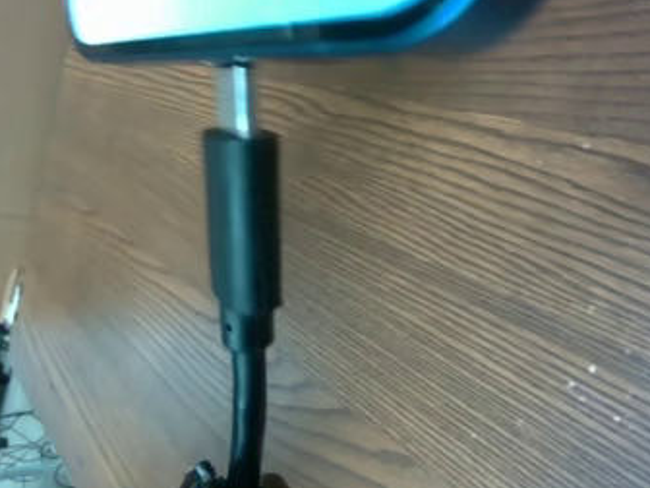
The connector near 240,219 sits 3.2 inches from the camera.
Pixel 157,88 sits 21.9 inches from the camera.
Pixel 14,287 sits 31.3 inches from the camera.
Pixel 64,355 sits 25.9 inches from the camera.
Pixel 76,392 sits 24.5 inches from the camera.
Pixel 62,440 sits 25.1 inches from the camera.
